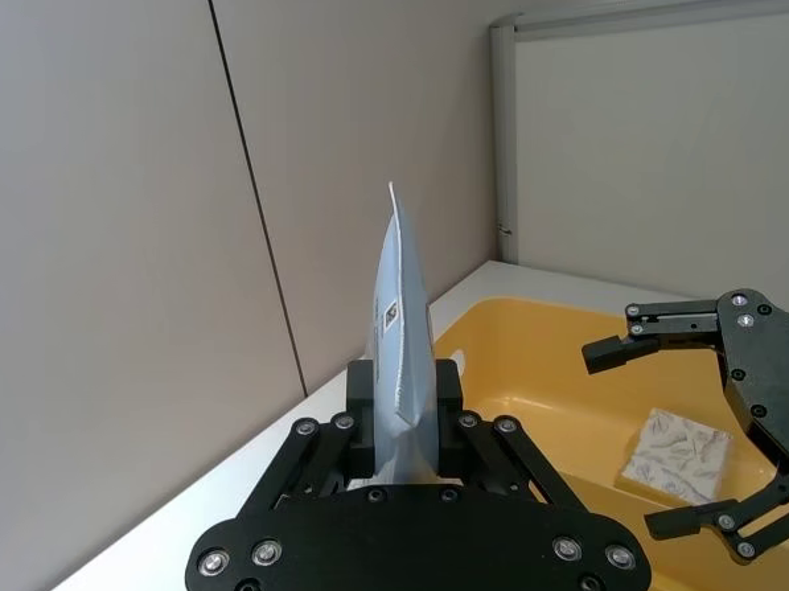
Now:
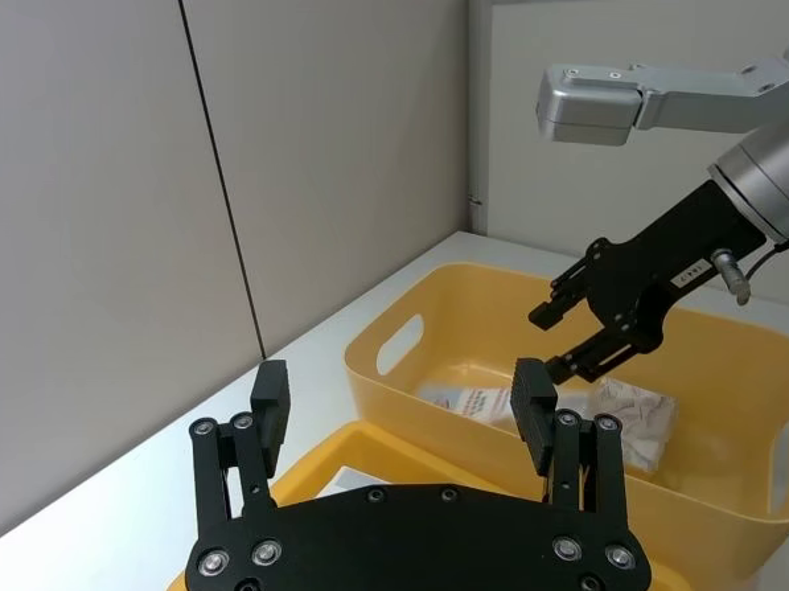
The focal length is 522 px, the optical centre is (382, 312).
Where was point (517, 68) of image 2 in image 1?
[543, 100]
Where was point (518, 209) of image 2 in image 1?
[549, 237]
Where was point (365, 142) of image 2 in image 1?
[398, 179]
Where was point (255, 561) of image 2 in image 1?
on the gripper
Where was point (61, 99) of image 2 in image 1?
[118, 159]
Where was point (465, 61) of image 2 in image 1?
[491, 95]
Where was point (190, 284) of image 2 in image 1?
[235, 327]
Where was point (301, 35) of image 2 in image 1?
[337, 82]
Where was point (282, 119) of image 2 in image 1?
[319, 163]
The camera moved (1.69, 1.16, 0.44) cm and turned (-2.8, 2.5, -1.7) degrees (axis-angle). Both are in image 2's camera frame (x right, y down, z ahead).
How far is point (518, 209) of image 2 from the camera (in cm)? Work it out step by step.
Match in image 1: (549, 237)
Lens distortion: small
With the camera's turn undone = (549, 237) rotated by (2.8, -2.5, 1.7) degrees = (528, 217)
Shift in x = 528 - 518 = 10 px
Pixels from centre = 528 - 382 = 146 px
Depth = (focal length × move right - pixels from centre × move ahead) / shift = (522 × 1.69 - 146 × 0.44) / 10 = (882.18 - 64.24) / 10 = 817.94 / 10 = 81.8 cm
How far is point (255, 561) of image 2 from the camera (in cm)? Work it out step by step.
Match in image 1: it moves with the camera, so can't triangulate
Depth by eye ≈ 10.1 cm
